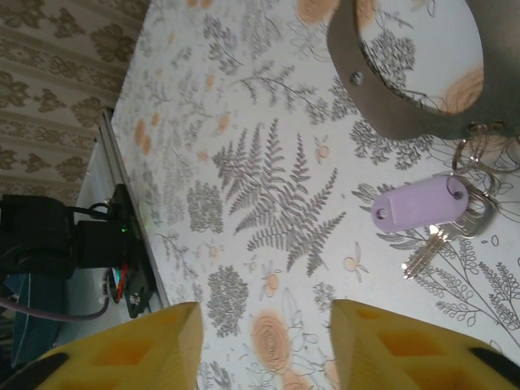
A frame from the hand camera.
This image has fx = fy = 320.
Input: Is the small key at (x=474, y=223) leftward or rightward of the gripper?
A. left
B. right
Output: B
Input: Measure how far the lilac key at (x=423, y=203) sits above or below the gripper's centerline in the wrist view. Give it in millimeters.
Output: Up by 1 mm
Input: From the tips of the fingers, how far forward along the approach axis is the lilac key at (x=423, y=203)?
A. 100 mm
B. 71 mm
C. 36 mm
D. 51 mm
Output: B
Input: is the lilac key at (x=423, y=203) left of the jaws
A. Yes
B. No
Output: B
